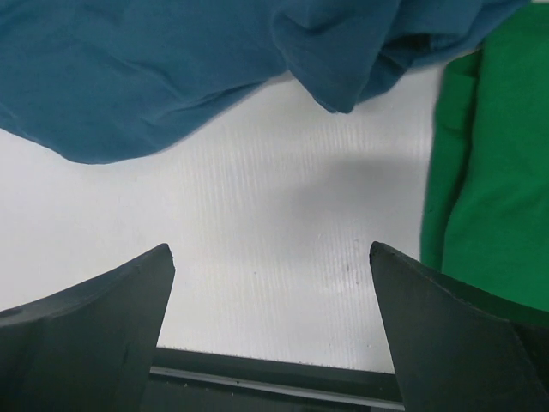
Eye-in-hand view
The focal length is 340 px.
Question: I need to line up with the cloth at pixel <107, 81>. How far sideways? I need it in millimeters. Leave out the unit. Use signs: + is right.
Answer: -137

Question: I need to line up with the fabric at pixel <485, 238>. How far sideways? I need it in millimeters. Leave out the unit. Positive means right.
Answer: 130

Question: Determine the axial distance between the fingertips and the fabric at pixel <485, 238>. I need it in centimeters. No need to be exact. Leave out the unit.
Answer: 3

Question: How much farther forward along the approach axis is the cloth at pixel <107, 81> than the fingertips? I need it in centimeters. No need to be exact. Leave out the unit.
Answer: 17

